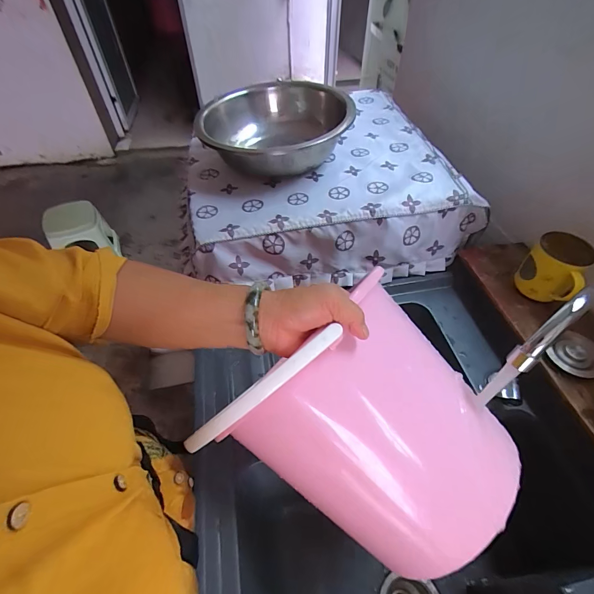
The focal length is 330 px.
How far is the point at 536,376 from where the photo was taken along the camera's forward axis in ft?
1.827

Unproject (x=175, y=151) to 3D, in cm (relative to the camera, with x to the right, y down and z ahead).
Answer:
(-89.1, -106.3, 244.8)

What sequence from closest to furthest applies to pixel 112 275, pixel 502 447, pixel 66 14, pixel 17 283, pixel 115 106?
pixel 17 283 < pixel 112 275 < pixel 502 447 < pixel 66 14 < pixel 115 106

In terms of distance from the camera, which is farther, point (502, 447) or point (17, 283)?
point (502, 447)

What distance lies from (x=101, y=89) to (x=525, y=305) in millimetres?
2456

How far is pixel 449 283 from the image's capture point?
0.713 m

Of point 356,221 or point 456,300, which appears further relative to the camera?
point 456,300

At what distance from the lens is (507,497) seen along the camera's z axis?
347 millimetres

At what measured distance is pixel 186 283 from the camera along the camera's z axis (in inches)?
12.94

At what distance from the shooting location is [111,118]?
2.130 m

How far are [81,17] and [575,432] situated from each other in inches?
100.84

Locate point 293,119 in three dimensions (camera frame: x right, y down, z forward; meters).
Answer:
(-0.009, -0.399, 0.754)

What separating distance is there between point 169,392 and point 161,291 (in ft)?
4.016

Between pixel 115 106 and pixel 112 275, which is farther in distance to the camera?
pixel 115 106

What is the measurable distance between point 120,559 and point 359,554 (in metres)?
0.561

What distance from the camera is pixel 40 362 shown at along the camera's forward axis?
0.821 ft

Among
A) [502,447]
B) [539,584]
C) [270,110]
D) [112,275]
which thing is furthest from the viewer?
[270,110]

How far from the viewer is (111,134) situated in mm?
2158

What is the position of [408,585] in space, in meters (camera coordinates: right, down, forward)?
(0.212, 0.548, 0.635)

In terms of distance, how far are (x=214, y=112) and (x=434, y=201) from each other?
1.552 feet

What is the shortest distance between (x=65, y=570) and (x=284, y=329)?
210 millimetres

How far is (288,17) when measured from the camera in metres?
1.725

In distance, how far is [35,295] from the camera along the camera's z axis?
259 millimetres
